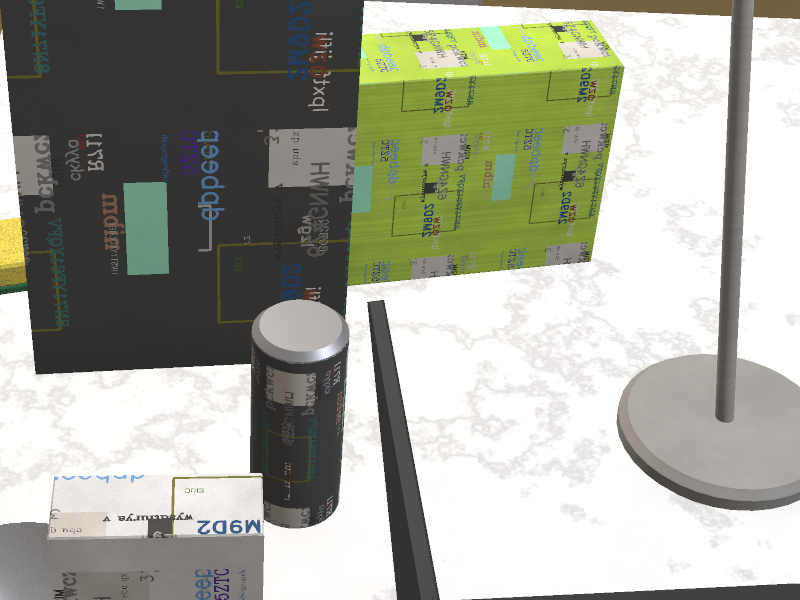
<question>nearer the camera? the can at <298, 410> or the box at <480, 149></question>
<answer>the can</answer>
<question>Point <2, 49> closer than point <589, 201>?</question>
<answer>no</answer>
<question>How far does point <688, 237> lie from the point of view of this shot? Roughly is fine. Write numbers in words.</question>
<answer>one thousand one hundred eighty-seven millimetres</answer>
<question>What's the z-distance of point <480, 235> from the camera? Roughly is fine. Write numbers in words.</question>
<answer>one thousand one hundred thirteen millimetres</answer>
<question>Is point <397, 194> at less than 460 millimetres from the camera?</question>
<answer>no</answer>
